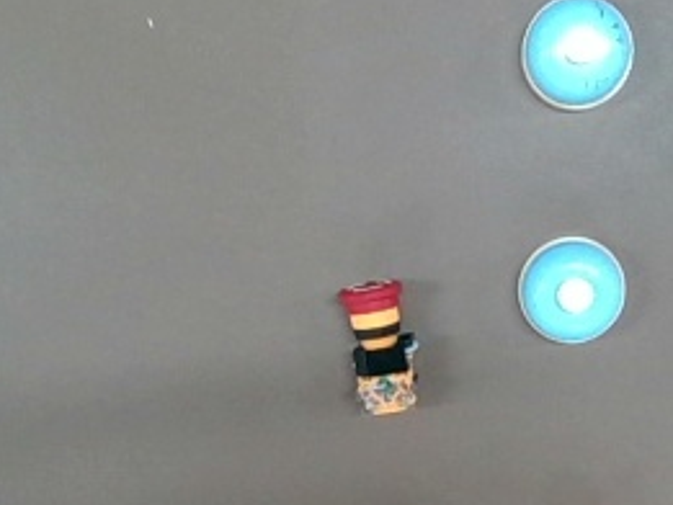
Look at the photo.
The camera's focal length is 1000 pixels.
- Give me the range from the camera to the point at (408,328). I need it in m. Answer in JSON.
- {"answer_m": 0.617}
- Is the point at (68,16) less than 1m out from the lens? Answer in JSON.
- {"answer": true}
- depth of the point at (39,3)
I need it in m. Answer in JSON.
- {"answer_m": 0.644}
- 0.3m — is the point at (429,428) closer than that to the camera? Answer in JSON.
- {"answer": false}
